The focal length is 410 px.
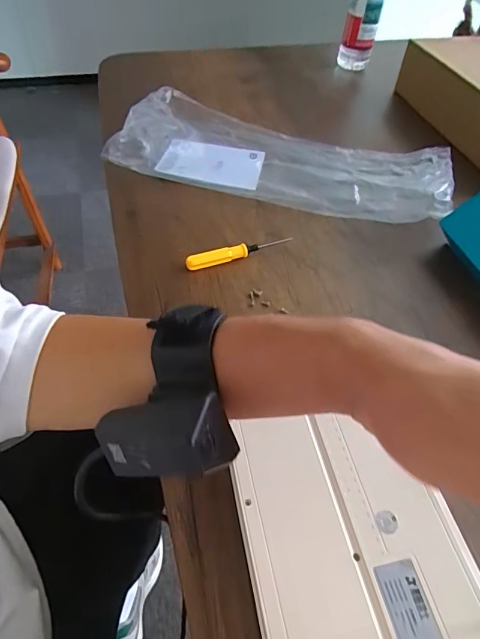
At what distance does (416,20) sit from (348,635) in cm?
102.3

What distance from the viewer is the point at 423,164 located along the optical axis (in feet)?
1.859

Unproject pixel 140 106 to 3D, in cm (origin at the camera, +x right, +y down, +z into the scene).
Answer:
(-14.6, -31.1, 60.5)

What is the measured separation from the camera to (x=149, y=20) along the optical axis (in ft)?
2.141

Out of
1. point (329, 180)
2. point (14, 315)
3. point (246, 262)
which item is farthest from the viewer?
point (329, 180)

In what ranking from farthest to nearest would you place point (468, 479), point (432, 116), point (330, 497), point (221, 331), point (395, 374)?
point (432, 116)
point (330, 497)
point (221, 331)
point (395, 374)
point (468, 479)

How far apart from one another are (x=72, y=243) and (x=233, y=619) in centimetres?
165.9

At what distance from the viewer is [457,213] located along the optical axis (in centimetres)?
46.8

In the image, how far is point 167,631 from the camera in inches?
33.55

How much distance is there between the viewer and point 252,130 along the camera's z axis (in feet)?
2.156

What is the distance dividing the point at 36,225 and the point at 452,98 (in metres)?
1.193

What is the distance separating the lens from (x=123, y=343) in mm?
229

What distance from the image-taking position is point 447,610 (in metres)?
0.238

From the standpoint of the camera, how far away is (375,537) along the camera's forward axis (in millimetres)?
262

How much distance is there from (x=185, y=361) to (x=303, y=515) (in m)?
0.142

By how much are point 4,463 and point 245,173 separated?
18.84 inches

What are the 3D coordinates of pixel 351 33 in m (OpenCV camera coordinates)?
(0.213, -0.546, 0.787)

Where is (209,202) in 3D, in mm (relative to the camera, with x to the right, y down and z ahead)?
(-39, -149, 529)

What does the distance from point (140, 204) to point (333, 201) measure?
251 mm

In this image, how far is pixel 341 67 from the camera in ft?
2.863

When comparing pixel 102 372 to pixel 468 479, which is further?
pixel 102 372

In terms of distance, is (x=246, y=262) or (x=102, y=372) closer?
(x=102, y=372)

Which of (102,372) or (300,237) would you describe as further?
(300,237)
